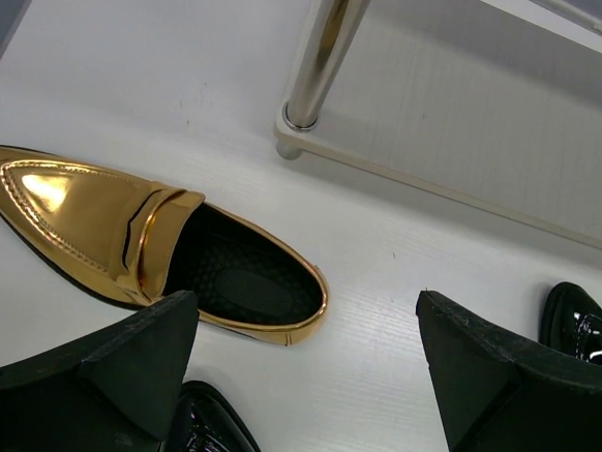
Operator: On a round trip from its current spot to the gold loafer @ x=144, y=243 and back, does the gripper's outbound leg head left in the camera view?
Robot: yes
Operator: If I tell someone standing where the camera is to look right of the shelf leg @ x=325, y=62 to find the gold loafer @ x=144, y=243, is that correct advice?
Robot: no
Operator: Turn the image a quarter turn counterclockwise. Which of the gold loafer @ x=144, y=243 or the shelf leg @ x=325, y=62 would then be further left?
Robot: the shelf leg
